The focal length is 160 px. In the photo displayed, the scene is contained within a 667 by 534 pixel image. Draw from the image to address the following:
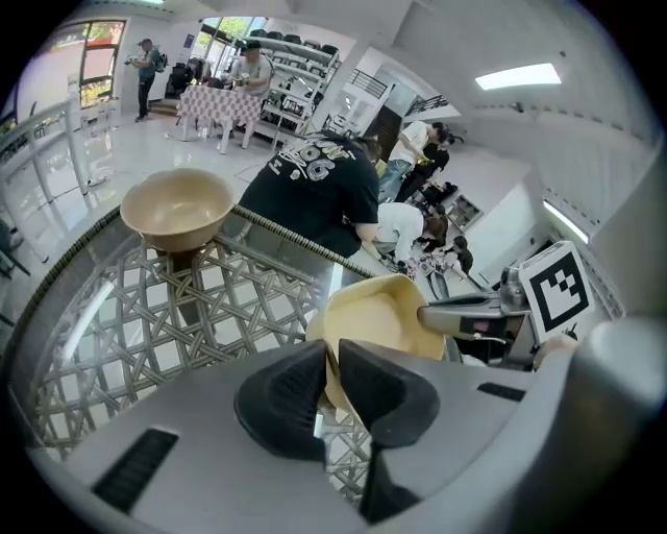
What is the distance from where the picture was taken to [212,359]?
4.12 inches

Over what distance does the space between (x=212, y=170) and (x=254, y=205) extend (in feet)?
4.455

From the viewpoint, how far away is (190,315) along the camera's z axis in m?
0.114

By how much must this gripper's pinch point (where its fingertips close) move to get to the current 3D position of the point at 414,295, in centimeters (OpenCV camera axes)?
(9.4, -1.6, 6.7)

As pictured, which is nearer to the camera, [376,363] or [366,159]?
[376,363]

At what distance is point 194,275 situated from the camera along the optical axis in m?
0.135

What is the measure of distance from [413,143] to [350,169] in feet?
5.267

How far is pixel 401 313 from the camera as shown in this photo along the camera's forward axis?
0.179 meters

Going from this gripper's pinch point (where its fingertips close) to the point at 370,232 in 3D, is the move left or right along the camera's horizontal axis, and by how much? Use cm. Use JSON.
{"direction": "right", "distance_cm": 16.2}

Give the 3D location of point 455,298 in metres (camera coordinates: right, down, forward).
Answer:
(0.171, 0.046, 0.179)

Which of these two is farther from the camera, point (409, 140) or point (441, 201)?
point (441, 201)

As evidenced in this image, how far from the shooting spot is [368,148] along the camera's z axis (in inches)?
23.91

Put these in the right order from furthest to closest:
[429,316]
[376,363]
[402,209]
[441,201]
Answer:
1. [441,201]
2. [402,209]
3. [429,316]
4. [376,363]

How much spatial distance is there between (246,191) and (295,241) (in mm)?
544

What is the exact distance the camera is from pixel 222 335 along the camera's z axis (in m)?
0.121

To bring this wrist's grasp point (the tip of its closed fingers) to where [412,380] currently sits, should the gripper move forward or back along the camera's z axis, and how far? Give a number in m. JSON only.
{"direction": "back", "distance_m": 0.057}

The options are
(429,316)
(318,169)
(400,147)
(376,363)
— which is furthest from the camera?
(400,147)

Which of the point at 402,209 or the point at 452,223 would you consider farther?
the point at 452,223

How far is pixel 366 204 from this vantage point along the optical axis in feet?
1.906

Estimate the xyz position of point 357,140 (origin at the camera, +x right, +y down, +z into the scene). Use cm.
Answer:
(12.6, -57.9, 61.0)

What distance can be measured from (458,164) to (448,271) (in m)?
3.448

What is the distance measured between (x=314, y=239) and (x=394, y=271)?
3.981ft

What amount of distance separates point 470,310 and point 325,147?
1.959ft

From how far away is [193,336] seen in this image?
106mm

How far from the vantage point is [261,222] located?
210mm

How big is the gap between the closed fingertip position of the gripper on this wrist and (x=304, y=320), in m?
0.071

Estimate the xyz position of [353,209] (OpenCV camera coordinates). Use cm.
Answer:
(8.9, -21.8, 58.9)
